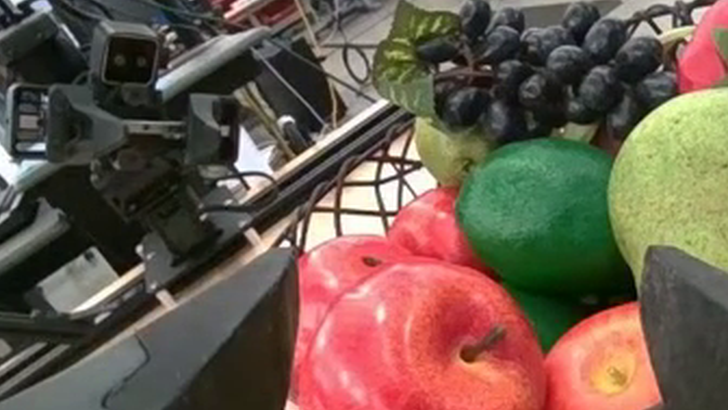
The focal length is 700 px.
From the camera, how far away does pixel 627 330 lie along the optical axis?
0.230 meters

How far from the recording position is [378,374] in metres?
0.212

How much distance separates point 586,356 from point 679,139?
0.261ft

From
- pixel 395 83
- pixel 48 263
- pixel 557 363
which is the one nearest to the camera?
pixel 557 363

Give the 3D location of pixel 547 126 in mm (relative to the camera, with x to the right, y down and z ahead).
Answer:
(85, -36, 322)

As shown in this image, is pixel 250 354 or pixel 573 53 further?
pixel 573 53

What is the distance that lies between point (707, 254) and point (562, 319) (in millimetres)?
100

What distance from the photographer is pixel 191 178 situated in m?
0.800

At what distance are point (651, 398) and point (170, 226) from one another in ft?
2.083

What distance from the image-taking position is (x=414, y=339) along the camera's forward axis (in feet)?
0.720

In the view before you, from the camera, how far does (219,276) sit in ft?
2.456

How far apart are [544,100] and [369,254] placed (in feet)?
0.348

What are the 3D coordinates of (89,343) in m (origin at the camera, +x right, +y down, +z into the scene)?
(-0.298, 0.150, 0.795)

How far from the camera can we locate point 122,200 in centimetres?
74.3

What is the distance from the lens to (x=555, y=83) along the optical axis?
312mm

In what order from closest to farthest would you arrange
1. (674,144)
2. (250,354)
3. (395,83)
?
(250,354) → (674,144) → (395,83)

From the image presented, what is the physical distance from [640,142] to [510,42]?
142 mm

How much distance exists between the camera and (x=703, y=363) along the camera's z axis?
86 mm

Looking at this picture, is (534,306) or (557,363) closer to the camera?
(557,363)

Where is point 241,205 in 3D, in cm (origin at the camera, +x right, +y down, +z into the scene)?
(-14.7, -0.1, 86.6)

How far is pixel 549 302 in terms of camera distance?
0.286 meters

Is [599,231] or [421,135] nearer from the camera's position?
[599,231]

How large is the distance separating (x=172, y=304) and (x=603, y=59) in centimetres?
57.7
